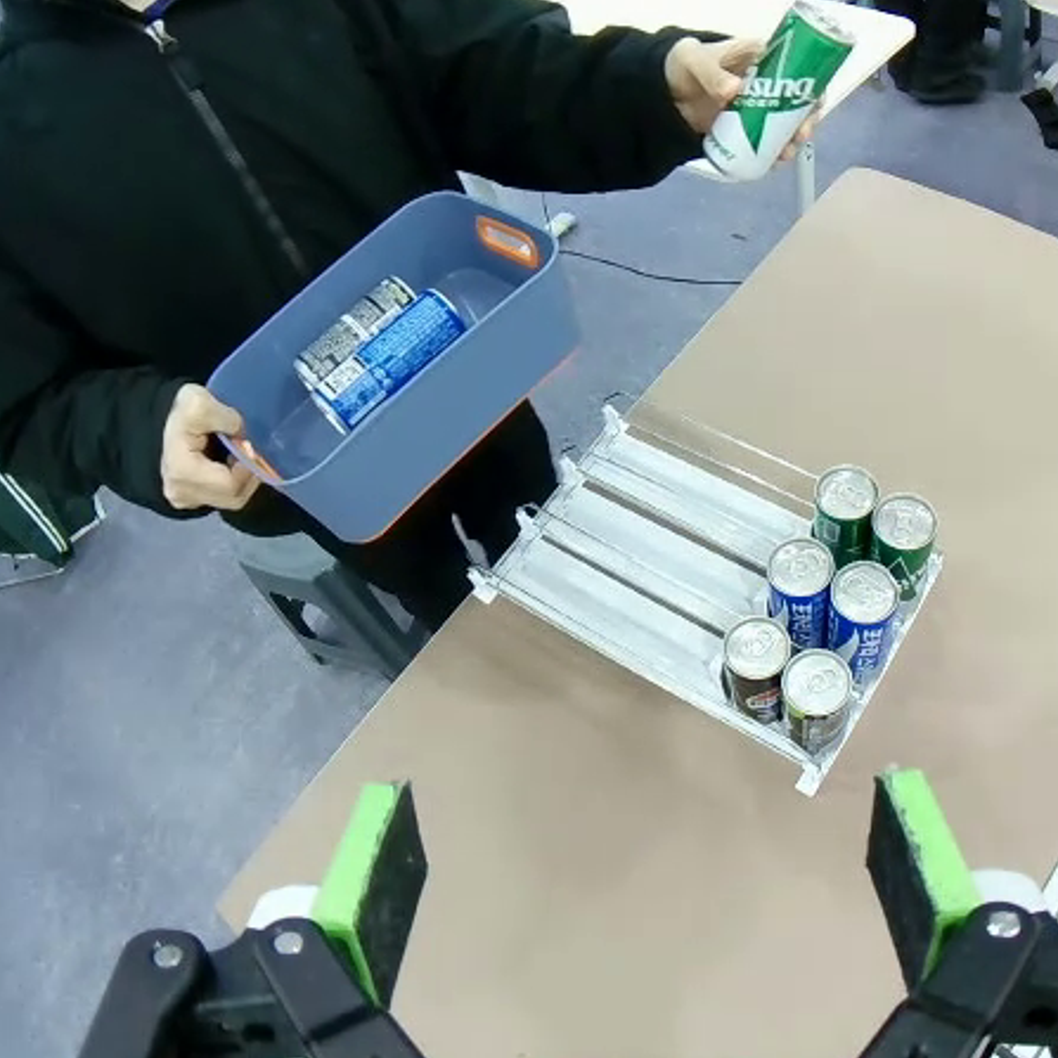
The grey stool at 294,573 and the blue can at 862,604 are 1.165 m apart.
A gripper closing on the blue can at 862,604 needs an opening of about 0.051 m.
